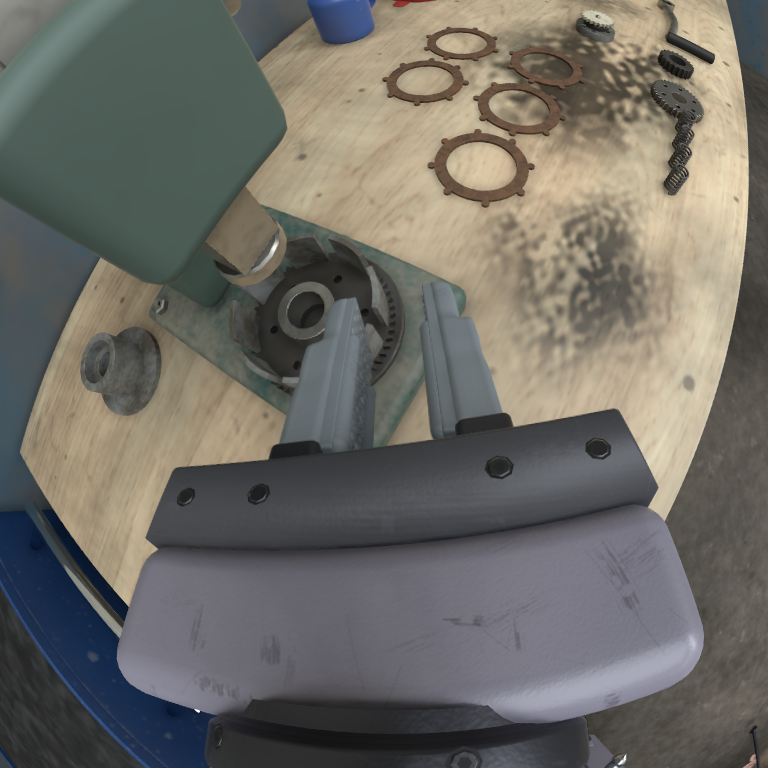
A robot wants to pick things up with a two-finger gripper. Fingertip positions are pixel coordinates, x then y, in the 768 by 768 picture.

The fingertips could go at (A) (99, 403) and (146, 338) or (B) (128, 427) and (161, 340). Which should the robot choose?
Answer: A

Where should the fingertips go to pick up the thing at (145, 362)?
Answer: [[97, 403], [126, 323]]

